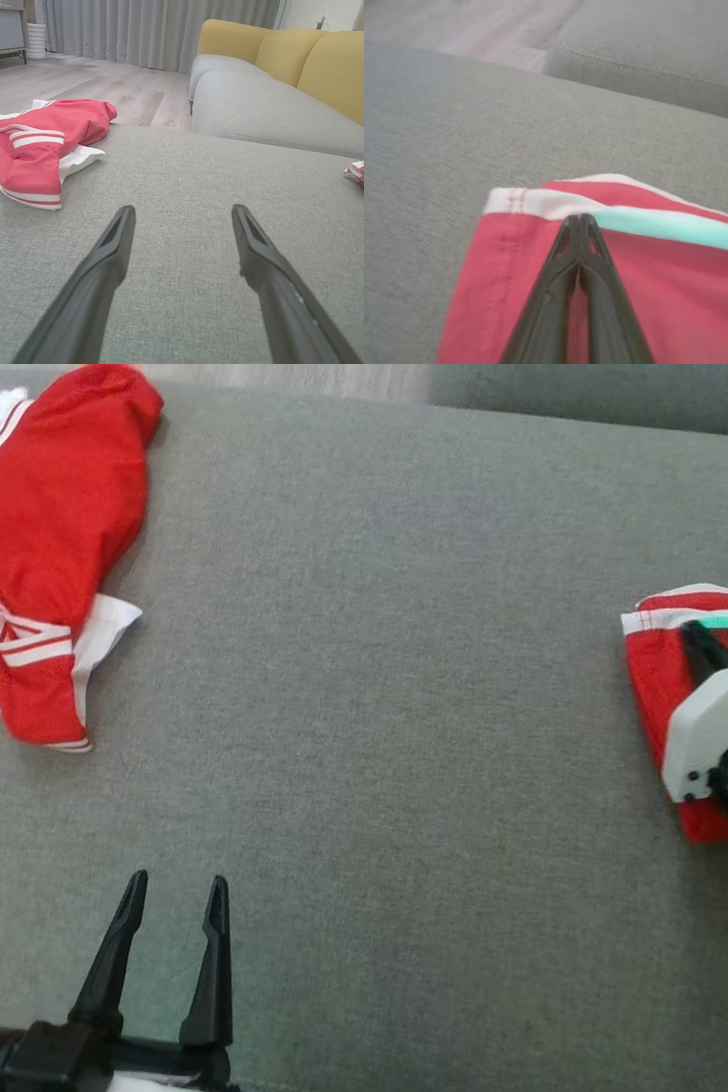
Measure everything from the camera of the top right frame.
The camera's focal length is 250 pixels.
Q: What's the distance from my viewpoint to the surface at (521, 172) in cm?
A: 17.0 centimetres.
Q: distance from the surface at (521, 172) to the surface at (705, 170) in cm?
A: 13.3 centimetres.
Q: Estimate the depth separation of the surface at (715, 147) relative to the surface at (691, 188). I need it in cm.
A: 3.0 centimetres.
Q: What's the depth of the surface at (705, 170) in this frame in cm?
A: 17.2 centimetres.
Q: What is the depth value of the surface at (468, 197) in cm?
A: 15.9 centimetres.
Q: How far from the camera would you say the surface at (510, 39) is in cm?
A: 122.4 centimetres.
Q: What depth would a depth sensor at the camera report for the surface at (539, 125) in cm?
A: 20.4 centimetres.
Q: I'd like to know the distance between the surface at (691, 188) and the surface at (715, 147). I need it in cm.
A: 5.9 centimetres.
